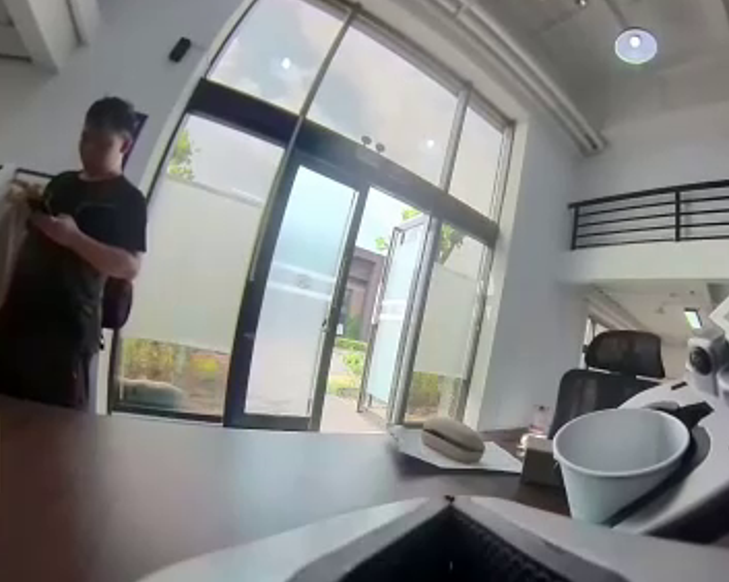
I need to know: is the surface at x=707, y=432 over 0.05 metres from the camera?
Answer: Yes
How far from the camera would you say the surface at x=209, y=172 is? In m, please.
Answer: Approximately 2.46 metres
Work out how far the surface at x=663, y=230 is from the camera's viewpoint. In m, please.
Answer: Approximately 2.69 metres
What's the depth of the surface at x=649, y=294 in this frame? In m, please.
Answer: Approximately 3.25 metres
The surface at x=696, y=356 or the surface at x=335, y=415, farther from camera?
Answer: The surface at x=335, y=415
